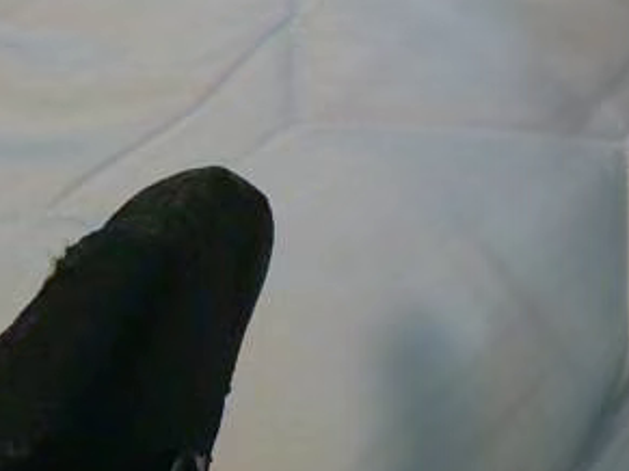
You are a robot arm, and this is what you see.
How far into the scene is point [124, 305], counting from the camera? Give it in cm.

Point [124, 305] sits about 7.6 cm away.

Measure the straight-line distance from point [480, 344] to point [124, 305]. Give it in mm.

Looks like 155 mm.

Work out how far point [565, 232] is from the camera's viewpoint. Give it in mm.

It's 225 mm away.

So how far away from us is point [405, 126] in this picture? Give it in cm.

Approximately 22.7 cm.

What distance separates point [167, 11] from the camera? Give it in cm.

Somewhere near 25.0 cm.

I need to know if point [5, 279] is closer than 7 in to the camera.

no

